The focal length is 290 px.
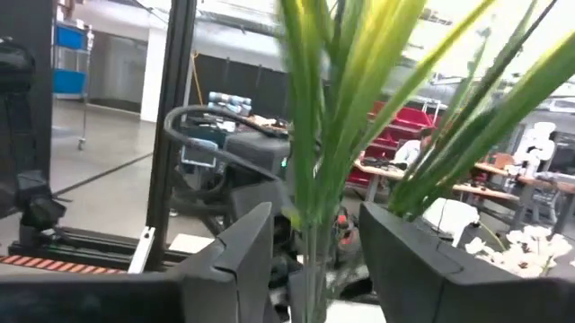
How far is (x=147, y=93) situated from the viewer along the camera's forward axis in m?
4.571

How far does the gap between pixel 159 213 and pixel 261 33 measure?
14.571 ft

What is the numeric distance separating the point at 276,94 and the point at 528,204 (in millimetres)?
3468

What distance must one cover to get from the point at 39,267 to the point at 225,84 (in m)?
4.190

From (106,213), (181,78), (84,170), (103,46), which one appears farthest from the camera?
(103,46)

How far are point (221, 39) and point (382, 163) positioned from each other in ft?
10.021

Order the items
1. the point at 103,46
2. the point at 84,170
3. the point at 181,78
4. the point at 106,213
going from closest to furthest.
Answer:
the point at 181,78
the point at 106,213
the point at 84,170
the point at 103,46

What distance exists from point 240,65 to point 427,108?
2.883 meters

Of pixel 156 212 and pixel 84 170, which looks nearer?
pixel 156 212

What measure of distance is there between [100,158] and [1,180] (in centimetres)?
373.4

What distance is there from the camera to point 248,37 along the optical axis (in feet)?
14.712

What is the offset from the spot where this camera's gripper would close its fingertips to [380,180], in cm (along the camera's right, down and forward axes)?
(105.9, 18.8, 329.9)

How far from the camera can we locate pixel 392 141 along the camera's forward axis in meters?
3.957

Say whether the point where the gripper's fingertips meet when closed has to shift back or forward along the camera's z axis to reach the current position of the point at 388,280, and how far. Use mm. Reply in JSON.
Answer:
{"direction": "back", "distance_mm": 28}

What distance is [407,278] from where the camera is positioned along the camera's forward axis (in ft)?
0.236

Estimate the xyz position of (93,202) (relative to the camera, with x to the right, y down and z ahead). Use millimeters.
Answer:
(-1804, 362, 2666)

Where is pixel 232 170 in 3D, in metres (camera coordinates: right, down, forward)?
(-0.052, 0.006, 0.265)

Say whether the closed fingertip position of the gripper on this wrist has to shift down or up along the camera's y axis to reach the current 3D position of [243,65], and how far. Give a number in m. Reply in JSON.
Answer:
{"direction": "up", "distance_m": 1.519}

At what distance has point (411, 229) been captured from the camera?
8.2 centimetres

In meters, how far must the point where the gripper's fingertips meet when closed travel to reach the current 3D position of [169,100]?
0.508

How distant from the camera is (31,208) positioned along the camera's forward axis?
563 mm

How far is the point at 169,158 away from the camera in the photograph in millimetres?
565

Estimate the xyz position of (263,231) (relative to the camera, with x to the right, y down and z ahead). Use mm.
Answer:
(-8, 20, 86)

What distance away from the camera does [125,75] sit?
4.405 metres

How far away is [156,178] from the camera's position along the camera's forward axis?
0.569 metres

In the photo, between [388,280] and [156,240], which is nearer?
[388,280]

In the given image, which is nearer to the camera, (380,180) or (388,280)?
(388,280)
